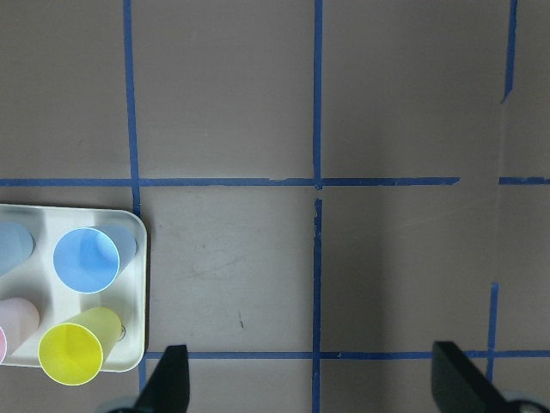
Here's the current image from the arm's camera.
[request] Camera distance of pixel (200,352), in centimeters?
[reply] 55.0 cm
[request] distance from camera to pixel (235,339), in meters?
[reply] 0.547 m
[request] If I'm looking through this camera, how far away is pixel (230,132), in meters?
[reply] 0.514 m
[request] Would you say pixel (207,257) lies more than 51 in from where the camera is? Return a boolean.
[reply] False
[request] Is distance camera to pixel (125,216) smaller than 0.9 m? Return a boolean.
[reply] True
